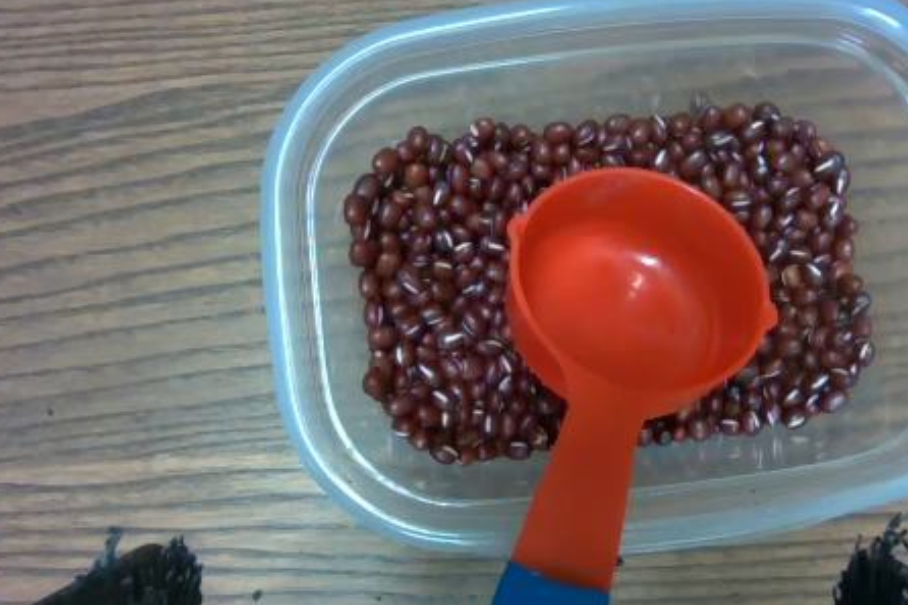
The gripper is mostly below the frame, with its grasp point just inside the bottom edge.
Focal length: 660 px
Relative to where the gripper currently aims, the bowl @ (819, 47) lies 67mm right and 69mm up.
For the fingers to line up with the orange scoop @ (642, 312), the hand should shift 31mm right.
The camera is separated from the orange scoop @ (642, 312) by 175mm.
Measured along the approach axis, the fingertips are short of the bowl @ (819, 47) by 93mm.
